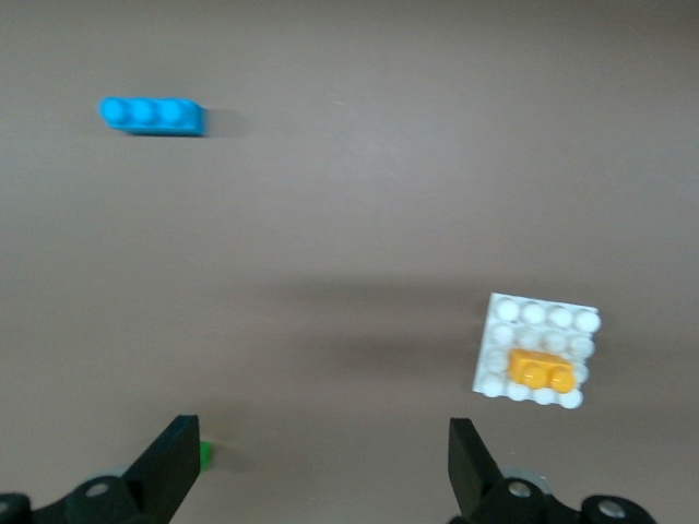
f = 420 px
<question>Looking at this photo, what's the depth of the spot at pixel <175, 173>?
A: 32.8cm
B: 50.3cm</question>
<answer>B</answer>
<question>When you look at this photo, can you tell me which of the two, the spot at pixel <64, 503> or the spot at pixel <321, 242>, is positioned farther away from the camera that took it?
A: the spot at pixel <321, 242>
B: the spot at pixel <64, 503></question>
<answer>A</answer>
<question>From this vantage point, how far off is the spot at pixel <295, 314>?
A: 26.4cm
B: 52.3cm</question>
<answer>B</answer>
